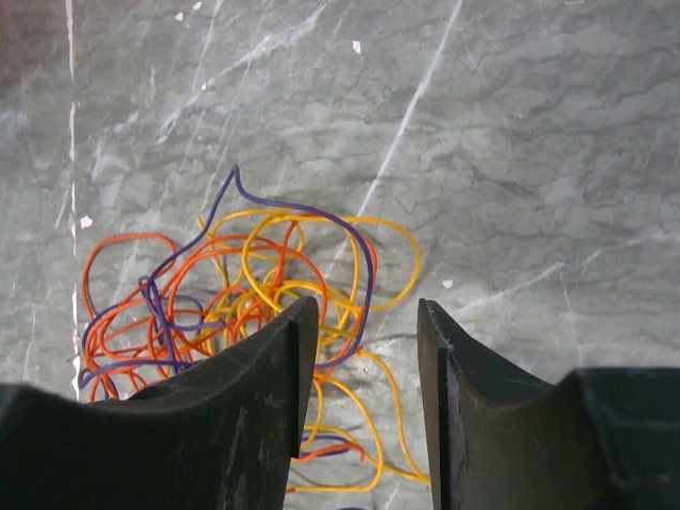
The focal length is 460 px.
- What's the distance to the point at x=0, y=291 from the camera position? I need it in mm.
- 301 millimetres.
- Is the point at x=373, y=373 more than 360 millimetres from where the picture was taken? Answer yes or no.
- No.
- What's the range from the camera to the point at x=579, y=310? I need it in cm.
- 17 centimetres.
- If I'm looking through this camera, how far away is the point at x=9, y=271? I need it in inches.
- 12 inches.
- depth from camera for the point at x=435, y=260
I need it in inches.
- 8 inches.
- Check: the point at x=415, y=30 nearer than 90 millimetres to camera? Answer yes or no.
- No.
